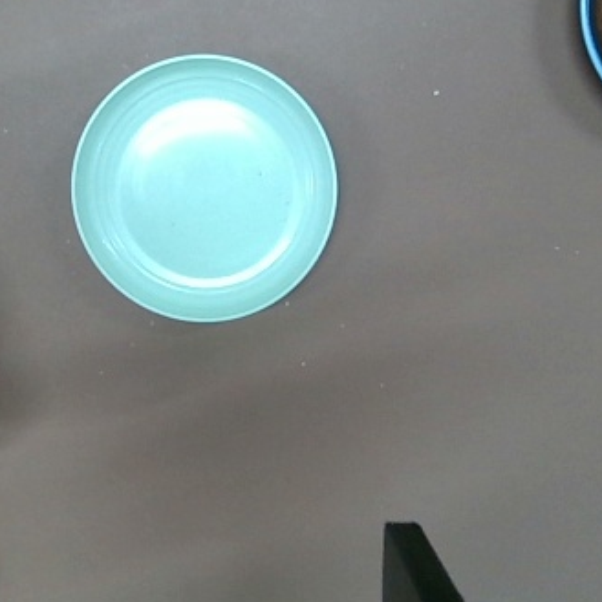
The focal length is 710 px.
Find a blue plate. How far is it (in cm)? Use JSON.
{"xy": [205, 180], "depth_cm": 54.5}
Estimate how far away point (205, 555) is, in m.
0.605
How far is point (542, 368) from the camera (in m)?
0.570
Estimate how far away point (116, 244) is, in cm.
54.9
